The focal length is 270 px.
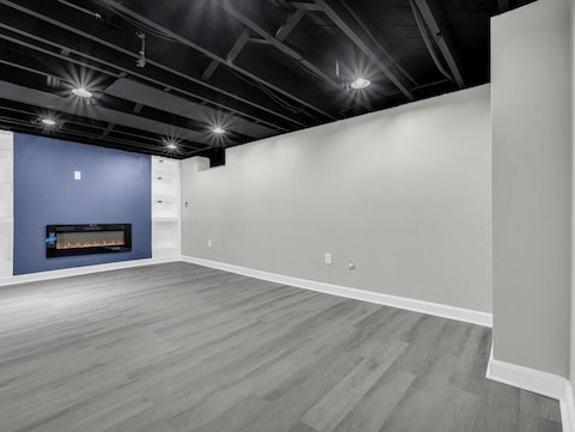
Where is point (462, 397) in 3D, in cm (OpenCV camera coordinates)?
(104, 110, 179)

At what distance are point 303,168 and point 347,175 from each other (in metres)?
0.75

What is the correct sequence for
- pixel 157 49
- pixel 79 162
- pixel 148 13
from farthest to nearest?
pixel 79 162
pixel 157 49
pixel 148 13

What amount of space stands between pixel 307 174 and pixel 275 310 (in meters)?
2.09

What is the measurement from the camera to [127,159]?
5619 millimetres

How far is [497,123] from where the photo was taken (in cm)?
199

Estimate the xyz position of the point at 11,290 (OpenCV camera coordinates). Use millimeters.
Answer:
(-4237, 1136, 3756)

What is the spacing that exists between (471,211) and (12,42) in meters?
4.40

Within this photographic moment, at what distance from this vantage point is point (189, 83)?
280cm

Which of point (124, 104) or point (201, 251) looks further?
point (201, 251)

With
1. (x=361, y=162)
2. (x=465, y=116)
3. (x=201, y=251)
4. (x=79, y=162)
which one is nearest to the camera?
(x=465, y=116)

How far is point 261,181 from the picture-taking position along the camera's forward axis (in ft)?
16.0

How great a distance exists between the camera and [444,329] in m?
2.82

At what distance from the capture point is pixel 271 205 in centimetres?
471

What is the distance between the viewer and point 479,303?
301cm

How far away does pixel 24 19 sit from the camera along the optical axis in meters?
1.74

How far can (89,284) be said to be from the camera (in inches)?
165

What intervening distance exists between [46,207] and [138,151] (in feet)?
6.72

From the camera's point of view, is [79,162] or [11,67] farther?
[79,162]

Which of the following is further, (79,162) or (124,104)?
(79,162)

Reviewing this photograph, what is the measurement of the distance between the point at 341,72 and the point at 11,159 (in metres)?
5.25

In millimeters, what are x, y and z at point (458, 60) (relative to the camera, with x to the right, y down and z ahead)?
(1443, -1337, 2541)

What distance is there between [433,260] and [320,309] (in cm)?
136
